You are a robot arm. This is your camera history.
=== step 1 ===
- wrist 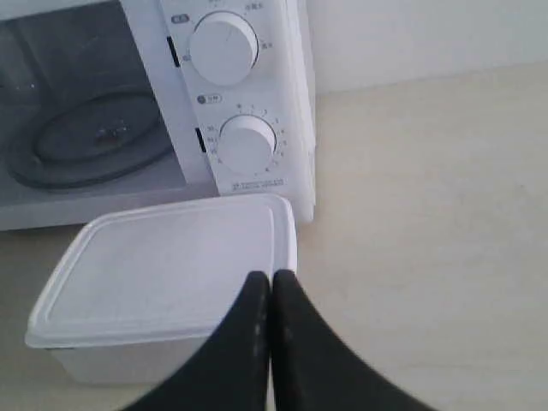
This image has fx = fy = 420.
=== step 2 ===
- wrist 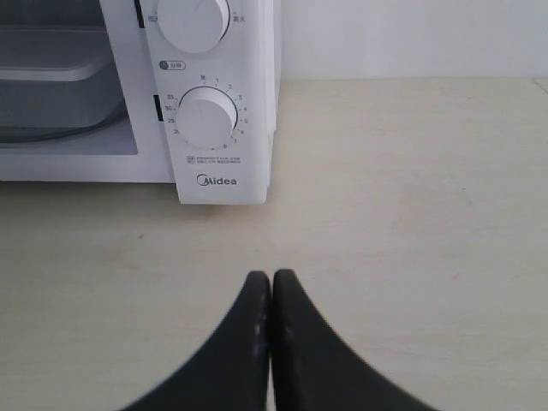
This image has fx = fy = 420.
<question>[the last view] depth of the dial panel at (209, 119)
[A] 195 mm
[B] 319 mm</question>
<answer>[B]</answer>
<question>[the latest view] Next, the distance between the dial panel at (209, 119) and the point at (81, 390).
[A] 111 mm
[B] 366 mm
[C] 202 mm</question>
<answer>[C]</answer>
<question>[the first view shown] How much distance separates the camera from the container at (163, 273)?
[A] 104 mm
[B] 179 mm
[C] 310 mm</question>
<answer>[C]</answer>
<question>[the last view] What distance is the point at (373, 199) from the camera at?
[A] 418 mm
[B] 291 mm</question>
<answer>[A]</answer>
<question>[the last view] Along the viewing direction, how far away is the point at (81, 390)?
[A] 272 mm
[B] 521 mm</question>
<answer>[A]</answer>
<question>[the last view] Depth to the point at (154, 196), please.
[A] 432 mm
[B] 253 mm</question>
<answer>[A]</answer>
